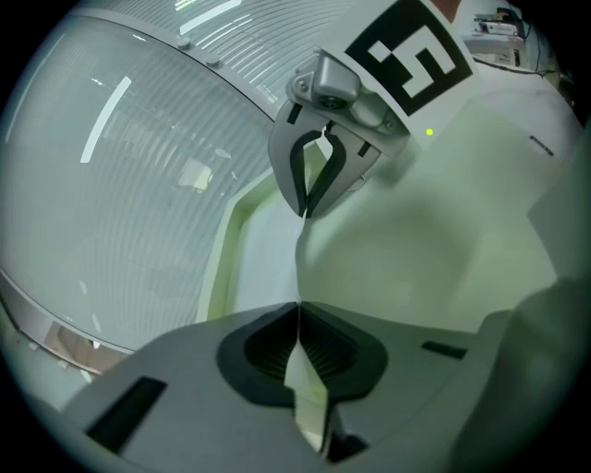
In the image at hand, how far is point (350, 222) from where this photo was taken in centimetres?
15.1

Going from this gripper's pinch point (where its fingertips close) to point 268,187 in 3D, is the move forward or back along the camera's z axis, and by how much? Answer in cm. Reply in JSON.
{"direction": "forward", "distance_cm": 12.3}

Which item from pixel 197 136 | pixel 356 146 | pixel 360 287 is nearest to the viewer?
pixel 356 146

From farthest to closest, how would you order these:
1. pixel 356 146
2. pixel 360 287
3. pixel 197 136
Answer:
pixel 197 136, pixel 360 287, pixel 356 146

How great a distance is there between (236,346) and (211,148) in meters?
0.33

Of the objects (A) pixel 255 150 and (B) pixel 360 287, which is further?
(A) pixel 255 150

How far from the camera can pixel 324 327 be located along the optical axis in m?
0.08

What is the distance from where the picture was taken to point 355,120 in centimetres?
7.9

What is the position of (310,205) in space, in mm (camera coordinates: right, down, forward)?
(18, -33, 149)

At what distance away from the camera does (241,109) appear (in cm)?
22.5

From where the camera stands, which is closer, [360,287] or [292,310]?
[292,310]

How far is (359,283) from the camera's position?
12.9cm

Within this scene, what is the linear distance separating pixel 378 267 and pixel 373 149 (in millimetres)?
110

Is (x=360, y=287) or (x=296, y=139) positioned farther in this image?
(x=360, y=287)

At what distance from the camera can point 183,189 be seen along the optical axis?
241 mm

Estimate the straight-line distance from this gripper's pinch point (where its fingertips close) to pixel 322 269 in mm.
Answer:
49

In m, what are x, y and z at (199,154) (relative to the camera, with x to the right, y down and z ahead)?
(-0.197, -0.168, 0.233)

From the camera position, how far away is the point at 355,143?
9.5 centimetres

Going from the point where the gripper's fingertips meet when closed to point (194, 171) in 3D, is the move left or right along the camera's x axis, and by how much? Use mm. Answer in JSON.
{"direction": "left", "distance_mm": 215}

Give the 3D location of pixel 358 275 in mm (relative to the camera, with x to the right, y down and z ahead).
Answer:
(65, 41, 131)

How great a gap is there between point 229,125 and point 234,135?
2.5cm

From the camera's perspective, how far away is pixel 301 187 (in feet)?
0.44

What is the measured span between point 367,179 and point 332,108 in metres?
0.10

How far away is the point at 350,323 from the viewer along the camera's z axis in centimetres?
7.1

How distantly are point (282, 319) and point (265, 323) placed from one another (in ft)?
0.06

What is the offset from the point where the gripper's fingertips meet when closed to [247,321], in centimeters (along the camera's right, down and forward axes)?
(-3.5, -0.3, -3.9)
